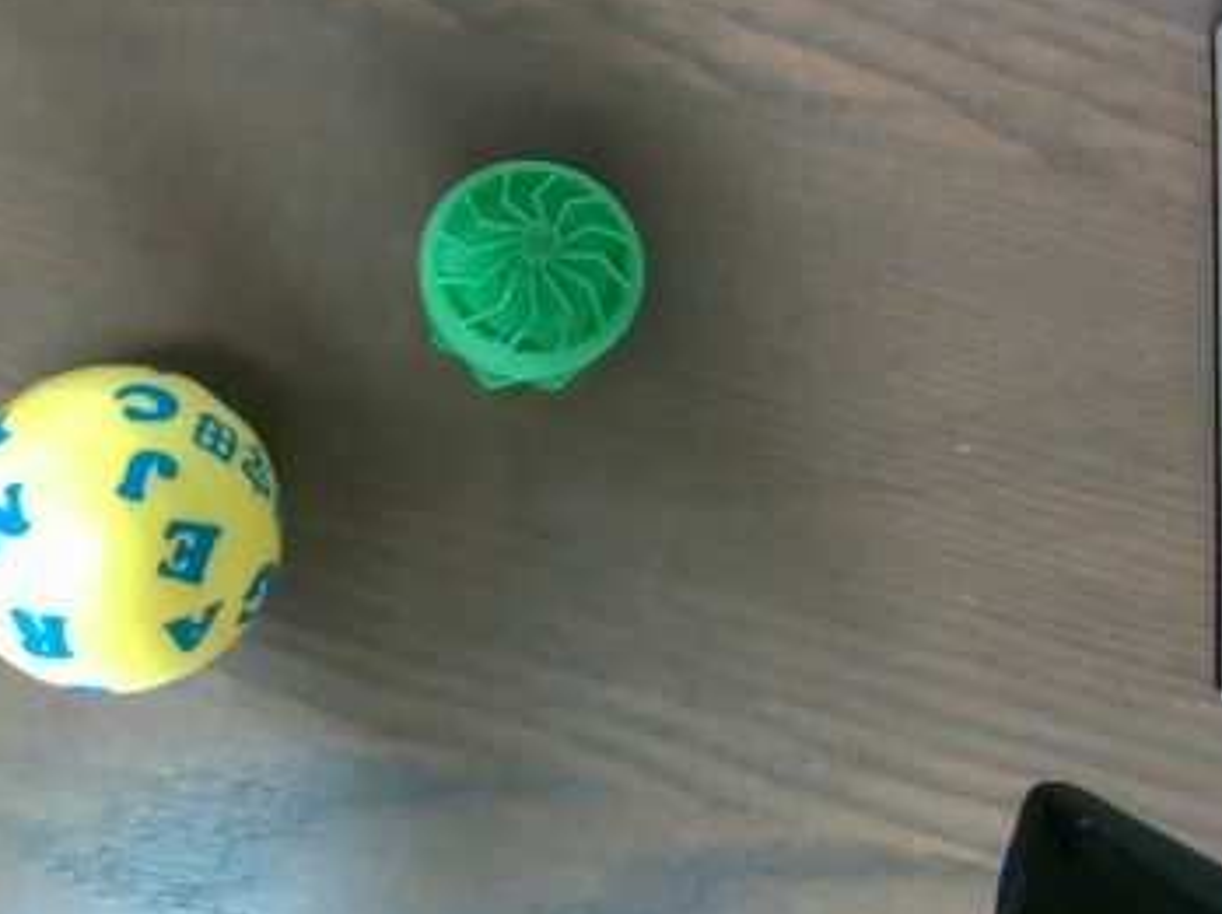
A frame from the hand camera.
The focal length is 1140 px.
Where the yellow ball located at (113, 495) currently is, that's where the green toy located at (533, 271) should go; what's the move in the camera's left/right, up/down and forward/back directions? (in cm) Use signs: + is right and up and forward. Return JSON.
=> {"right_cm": -7.9, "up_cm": -4.8, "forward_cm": -5.3}
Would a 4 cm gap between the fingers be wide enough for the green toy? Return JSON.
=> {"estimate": false}
